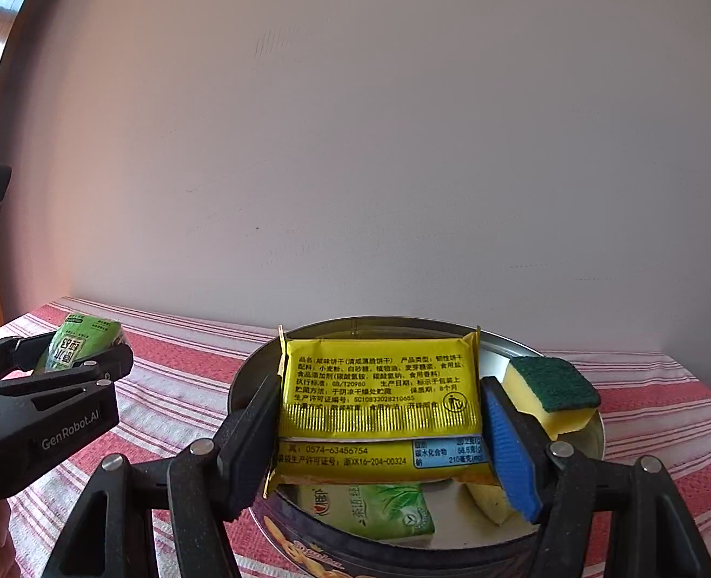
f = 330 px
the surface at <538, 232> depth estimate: 409 mm
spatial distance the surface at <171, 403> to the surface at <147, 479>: 279 mm
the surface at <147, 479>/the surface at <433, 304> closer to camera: The surface at <147, 479>
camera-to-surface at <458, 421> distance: 92 mm
